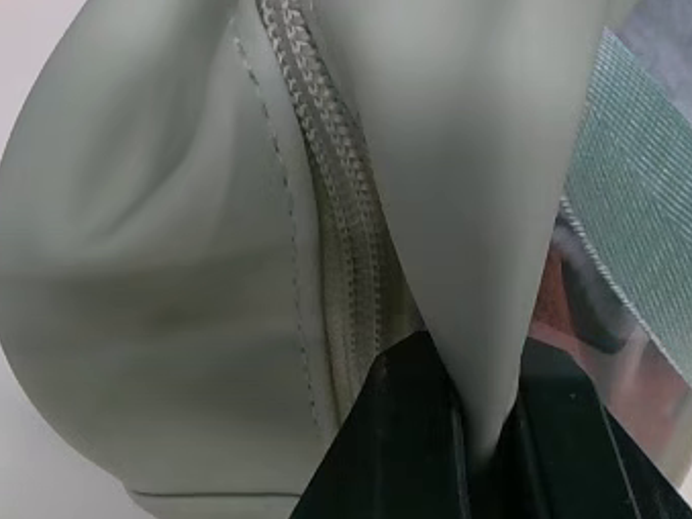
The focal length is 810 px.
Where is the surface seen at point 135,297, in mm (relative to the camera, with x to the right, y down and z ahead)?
(-27, 5, 104)

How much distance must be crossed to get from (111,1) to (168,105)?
0.055 ft

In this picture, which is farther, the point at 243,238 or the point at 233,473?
the point at 233,473

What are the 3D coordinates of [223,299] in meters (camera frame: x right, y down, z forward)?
(-0.015, 0.005, 0.102)

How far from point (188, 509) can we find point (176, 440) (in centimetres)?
1.9

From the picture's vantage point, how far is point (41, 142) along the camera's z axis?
0.340 ft

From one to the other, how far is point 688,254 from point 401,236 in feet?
0.147

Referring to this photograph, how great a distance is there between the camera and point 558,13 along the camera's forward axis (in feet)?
0.247

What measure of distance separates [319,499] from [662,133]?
0.184 feet

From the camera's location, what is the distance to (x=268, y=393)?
0.110 m

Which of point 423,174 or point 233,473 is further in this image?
point 233,473

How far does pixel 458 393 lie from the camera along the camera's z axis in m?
0.075

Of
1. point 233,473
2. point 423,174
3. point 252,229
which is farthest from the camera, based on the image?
point 233,473

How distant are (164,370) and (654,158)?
6.9 centimetres

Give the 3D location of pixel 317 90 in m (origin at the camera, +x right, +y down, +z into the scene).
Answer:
(-0.003, -0.018, 0.088)

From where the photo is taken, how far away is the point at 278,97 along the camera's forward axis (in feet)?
0.294

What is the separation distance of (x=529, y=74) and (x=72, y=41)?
0.062 m

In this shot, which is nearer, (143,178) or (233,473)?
(143,178)

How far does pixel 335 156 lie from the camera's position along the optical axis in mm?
89

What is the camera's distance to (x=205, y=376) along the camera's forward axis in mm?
110

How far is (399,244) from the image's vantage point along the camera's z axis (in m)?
0.080

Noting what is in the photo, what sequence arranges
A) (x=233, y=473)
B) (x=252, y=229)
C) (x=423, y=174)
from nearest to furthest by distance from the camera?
1. (x=423, y=174)
2. (x=252, y=229)
3. (x=233, y=473)

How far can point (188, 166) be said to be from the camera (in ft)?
0.319
